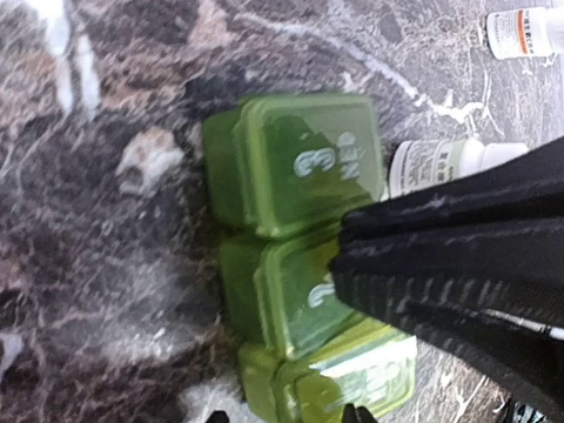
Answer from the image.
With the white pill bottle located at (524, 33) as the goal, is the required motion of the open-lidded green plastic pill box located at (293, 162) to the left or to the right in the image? right
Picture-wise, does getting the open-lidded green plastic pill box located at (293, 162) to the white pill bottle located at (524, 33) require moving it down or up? up
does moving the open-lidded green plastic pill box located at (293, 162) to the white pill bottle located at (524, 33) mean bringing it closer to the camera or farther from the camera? farther
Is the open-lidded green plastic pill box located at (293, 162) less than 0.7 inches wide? No.
